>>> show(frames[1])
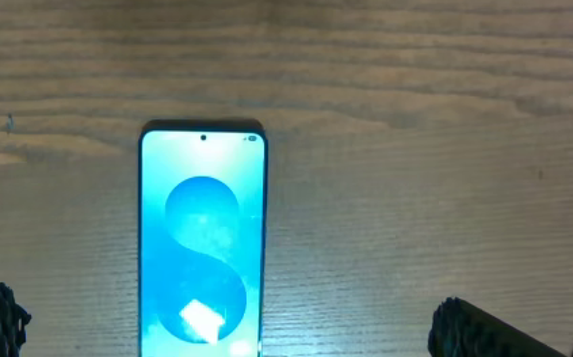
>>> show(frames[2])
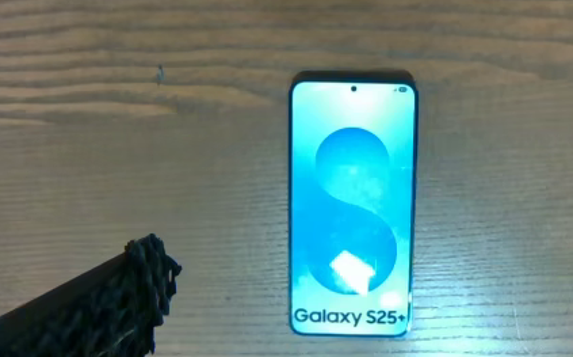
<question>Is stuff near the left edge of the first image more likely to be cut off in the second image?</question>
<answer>no</answer>
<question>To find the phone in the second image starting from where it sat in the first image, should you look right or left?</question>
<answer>right</answer>
